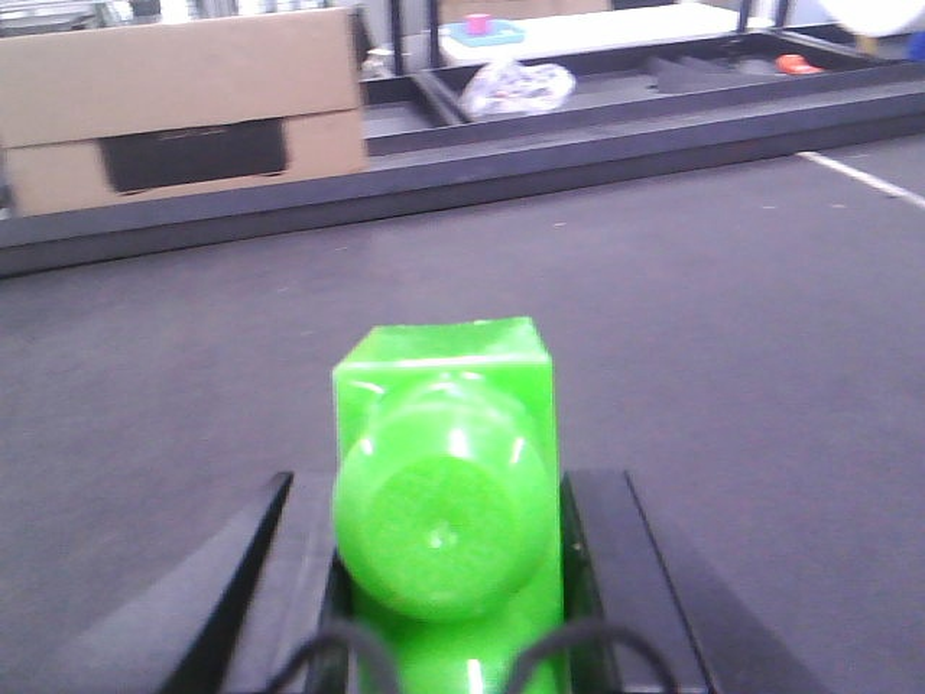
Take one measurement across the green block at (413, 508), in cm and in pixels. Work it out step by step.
Physical span ≈ 3.1 cm
Edge pixels: (332, 511), (559, 504)
Span in pixels = sqrt((559 - 332)^2 + (511 - 504)^2) = 227 px
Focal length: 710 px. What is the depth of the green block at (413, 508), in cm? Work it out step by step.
Depth = focal length * physical span / span in pixels = 710 * 3.1 / 227 = 9.7 cm
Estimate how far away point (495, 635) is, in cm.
10.0
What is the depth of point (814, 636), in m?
0.46
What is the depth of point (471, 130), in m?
1.28
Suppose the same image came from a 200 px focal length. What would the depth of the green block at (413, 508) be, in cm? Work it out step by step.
Depth = focal length * physical span / span in pixels = 200 * 3.1 / 227 = 2.7 cm
